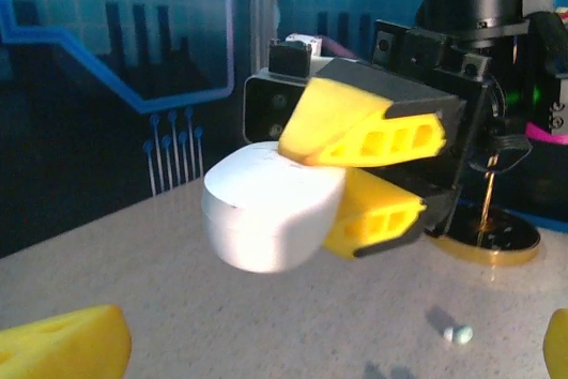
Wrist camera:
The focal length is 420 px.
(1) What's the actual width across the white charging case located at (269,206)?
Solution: 41mm
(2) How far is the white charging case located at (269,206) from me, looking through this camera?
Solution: 116mm
